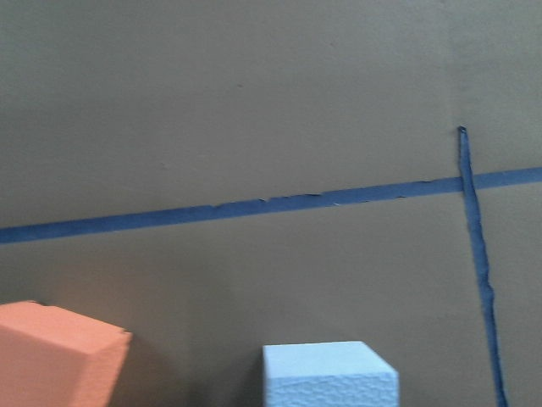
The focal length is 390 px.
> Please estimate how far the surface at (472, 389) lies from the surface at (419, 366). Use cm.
3.6
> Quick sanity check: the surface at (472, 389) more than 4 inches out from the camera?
yes
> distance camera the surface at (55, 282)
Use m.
0.236
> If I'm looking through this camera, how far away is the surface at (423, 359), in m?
0.245
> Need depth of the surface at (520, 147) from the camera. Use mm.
267
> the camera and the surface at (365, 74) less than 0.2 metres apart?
no
